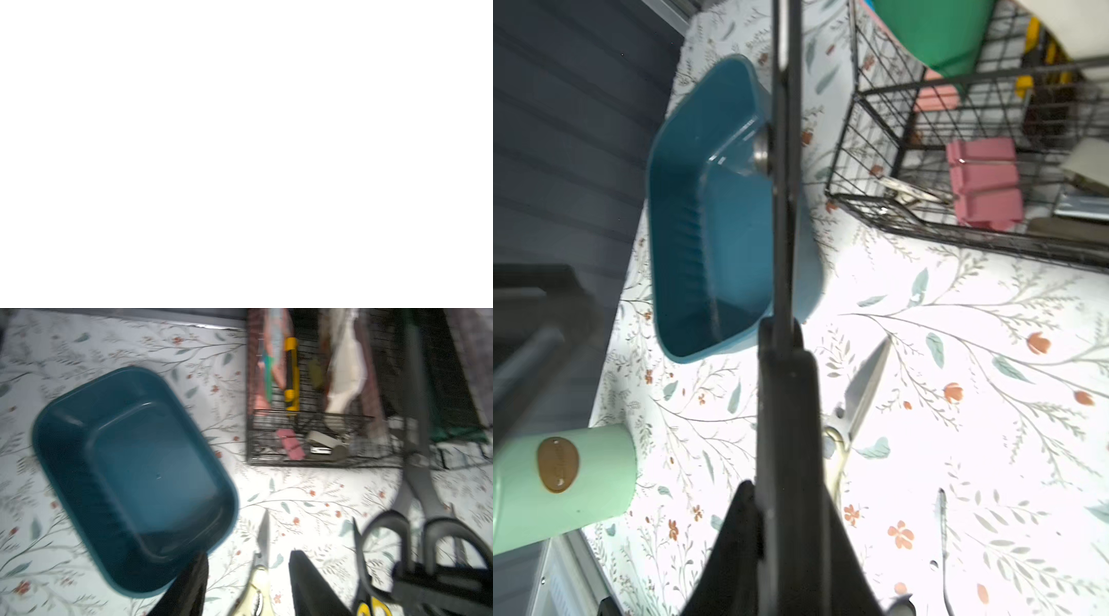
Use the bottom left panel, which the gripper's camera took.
What lateral offset separates the teal storage box at (149, 473) from the gripper's fingertips? Use a full sentence.

Lining my fingers up with the teal storage box at (149, 473) takes a sideways move of 14.7 cm left.

How much more forward travel do the fingers need to be level with the teal storage box at (149, 473)? Use a full sentence.

The fingertips would draw even with the teal storage box at (149, 473) after a forward move of 16.5 cm.

